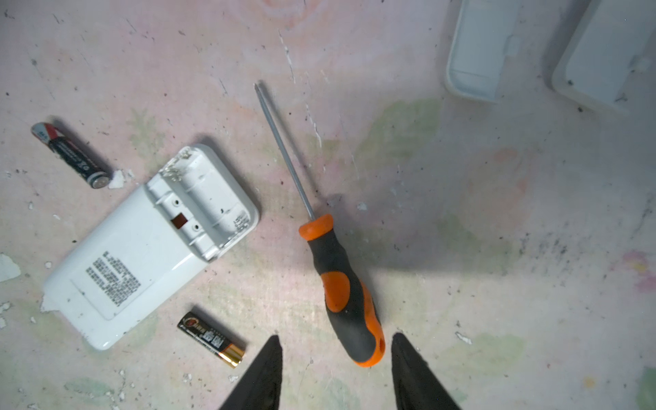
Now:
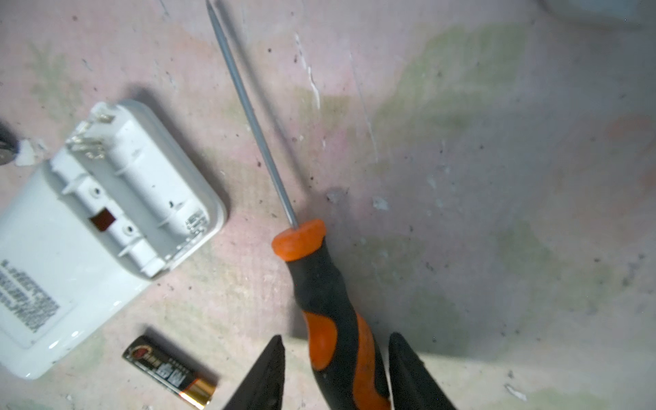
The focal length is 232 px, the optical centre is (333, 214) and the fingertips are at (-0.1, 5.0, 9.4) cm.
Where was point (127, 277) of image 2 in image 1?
[193, 260]
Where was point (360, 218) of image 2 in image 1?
[349, 216]
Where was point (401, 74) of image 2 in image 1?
[370, 127]
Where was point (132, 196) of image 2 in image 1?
[195, 206]
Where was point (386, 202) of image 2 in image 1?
[365, 204]
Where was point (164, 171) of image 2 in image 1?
[220, 188]
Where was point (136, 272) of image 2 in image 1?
[199, 256]
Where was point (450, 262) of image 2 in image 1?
[409, 243]
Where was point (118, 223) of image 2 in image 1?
[188, 223]
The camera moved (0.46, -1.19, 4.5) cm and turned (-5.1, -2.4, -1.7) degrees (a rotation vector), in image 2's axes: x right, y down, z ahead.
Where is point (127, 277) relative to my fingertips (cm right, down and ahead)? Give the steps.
Match in image 1: (193, 260)
Lens distortion: small
Corrected for the turn = (193, 260) rotated by (5.1, 2.4, 1.7) degrees = (207, 234)
Disparity in x = 207 - 127 = 80 px
Pixels from centre = 207 - 333 = -126 px
Depth = (focal length · move right - pixels from centre · move ahead) / disparity = (232 · 0.46 - (-126) · 4.5) / 80 = (106.72 - (-567)) / 80 = 673.72 / 80 = 8.4 cm
Right of the camera ≈ -7.6 cm
Down from the camera ≈ 2.1 cm
From the fingertips = (right, down, depth) - fingertips = (-7.6, 2.1, 8.4) - (-0.1, 5.0, 9.4) = (-7.5, -2.9, -1.0) cm
Between the fingers? no
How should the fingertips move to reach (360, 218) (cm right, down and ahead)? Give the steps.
Match in image 1: (349, 216)
Lens distortion: small
Corrected for the turn = (349, 216) rotated by (5.1, 2.4, 1.7) degrees = (359, 196)
Disparity in y = 196 - 218 = -22 px
Pixels from centre = 196 - 214 = -18 px
Depth = (focal length · move down - pixels from centre · move ahead) / disparity = (232 · (-1.19) - (-18) · 4.5) / (-22) = (-276.08 - (-81)) / (-22) = -195.08 / (-22) = 8.9 cm
Right of the camera = (x - centre x) · depth / focal length = (360 - 333) · 8.9 / 232 = 1.0 cm
Down from the camera = (y - centre y) · depth / focal length = (218 - 214) · 8.9 / 232 = 0.2 cm
From the fingertips = (right, down, depth) - fingertips = (1.0, 0.2, 8.9) - (-0.1, 5.0, 9.4) = (1.1, -4.8, -0.5) cm
Between the fingers? no
